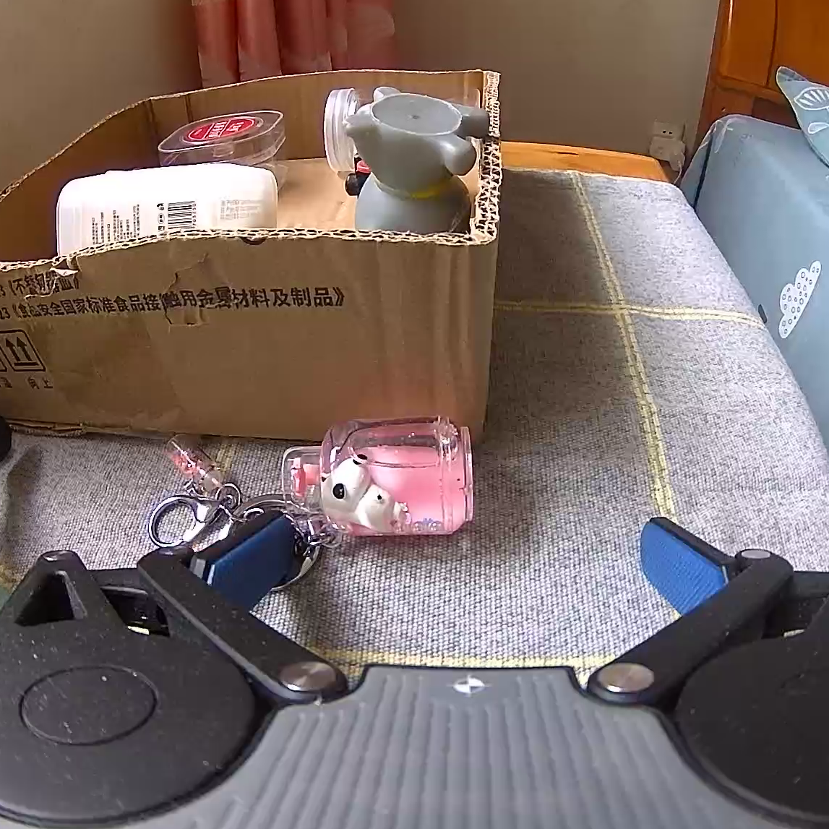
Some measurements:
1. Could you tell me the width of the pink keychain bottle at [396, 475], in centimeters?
Something like 3.1 centimeters.
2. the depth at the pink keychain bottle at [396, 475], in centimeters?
Estimated at 13.8 centimeters.
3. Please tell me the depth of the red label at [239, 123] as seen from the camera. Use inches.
The camera is 10.8 inches from the red label at [239, 123].
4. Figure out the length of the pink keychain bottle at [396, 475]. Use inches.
That's around 2.1 inches.
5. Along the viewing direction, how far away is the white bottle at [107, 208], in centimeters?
It's roughly 16.6 centimeters from the lens.
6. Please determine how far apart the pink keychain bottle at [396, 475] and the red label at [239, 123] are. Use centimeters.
Around 25.8 centimeters.
